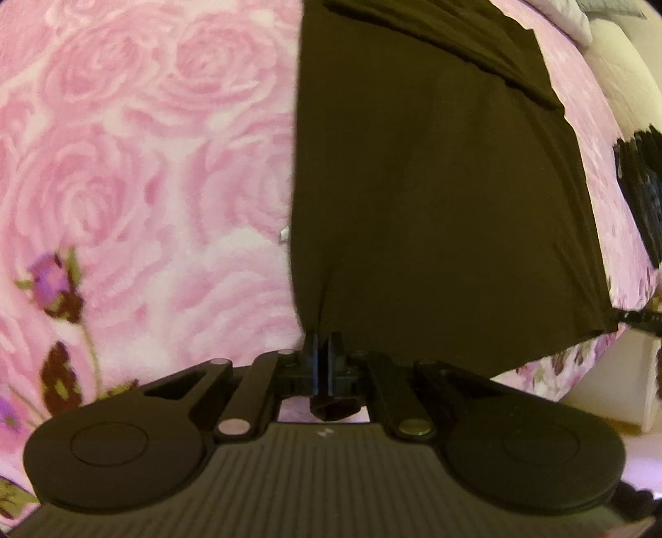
Q1. How far is the spot at pixel 452,159 from me, looking through this camera?
A1. 8.4 in

Q2. checking depth order, the spot at pixel 286,427 or the spot at pixel 309,238 nearer the camera?
A2. The spot at pixel 286,427

Q3. From the camera's point of view, how much farther is the spot at pixel 509,176 than the spot at pixel 246,100?
A3. 3.0 in

Q4. Along the viewing direction, how far away is the spot at pixel 506,80?
A4. 10.9 in

Q5. Please give distance of the spot at pixel 309,238 from the spot at pixel 509,176.
A5. 7.9 in

Q6. what depth is the spot at pixel 430,352 at
A6. 7.3 in

Q7. Work out how far the spot at pixel 246,100 is from the spot at pixel 286,427.
A7. 6.8 in

